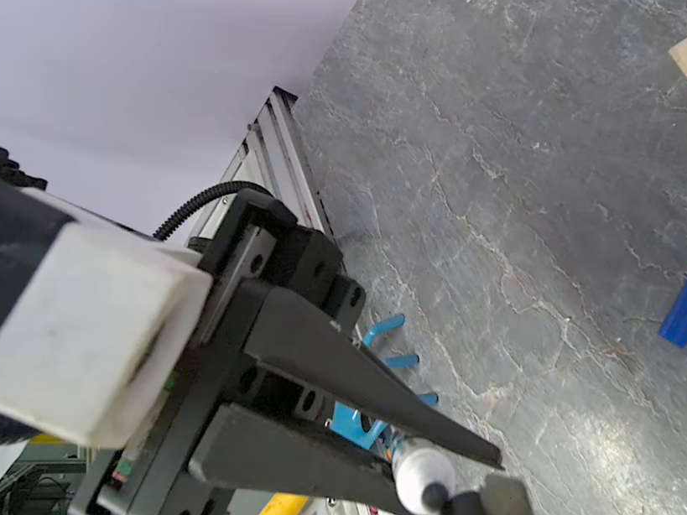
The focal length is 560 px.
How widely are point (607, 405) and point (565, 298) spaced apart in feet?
0.201

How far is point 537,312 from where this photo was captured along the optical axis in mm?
320

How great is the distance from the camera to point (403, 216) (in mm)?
449

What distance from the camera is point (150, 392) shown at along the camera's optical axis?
0.123 metres

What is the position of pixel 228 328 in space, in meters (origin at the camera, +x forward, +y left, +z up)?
(0.173, 0.030, -0.019)

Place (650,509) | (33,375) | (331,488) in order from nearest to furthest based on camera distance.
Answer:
(33,375)
(331,488)
(650,509)

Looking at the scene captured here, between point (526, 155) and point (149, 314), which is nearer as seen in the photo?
point (149, 314)

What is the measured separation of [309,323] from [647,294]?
0.189 metres

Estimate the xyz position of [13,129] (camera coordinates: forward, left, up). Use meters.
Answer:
(0.684, 0.335, 0.127)

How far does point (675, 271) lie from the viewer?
0.255 metres

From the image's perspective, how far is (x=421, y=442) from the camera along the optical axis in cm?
15.2

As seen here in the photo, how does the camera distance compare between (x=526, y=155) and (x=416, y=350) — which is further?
(x=416, y=350)

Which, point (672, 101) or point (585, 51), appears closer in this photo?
point (672, 101)

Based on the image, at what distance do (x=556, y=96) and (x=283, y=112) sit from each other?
38.9 centimetres

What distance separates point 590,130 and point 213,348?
0.823 ft

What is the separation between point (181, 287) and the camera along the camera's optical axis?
0.360ft

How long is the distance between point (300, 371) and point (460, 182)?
266mm

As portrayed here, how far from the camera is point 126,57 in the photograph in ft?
2.123

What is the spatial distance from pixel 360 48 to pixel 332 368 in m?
0.458

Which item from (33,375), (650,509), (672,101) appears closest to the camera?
(33,375)

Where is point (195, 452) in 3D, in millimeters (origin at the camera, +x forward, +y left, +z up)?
(165, 37, -49)

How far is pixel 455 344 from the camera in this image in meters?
0.370

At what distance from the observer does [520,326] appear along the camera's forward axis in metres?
0.328
